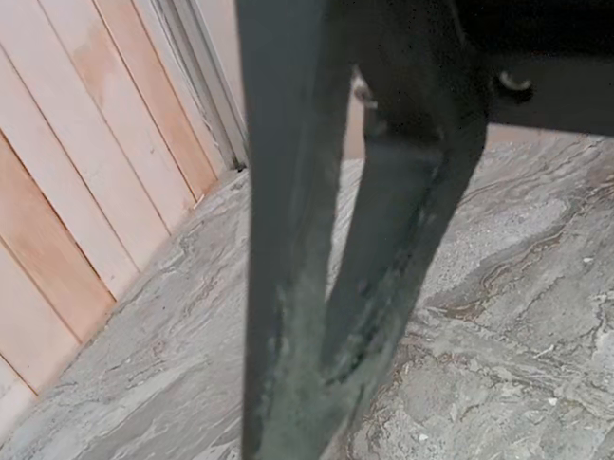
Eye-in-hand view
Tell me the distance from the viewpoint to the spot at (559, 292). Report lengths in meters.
Estimated at 0.461m.
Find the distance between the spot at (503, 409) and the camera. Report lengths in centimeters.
Roughly 38.9cm.
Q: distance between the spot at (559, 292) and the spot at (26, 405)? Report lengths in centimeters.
roughly 47.7cm
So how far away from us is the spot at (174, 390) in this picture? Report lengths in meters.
That's 0.527m.
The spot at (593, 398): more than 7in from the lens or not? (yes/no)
Yes
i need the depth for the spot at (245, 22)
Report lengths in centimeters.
Estimated at 8.4cm.
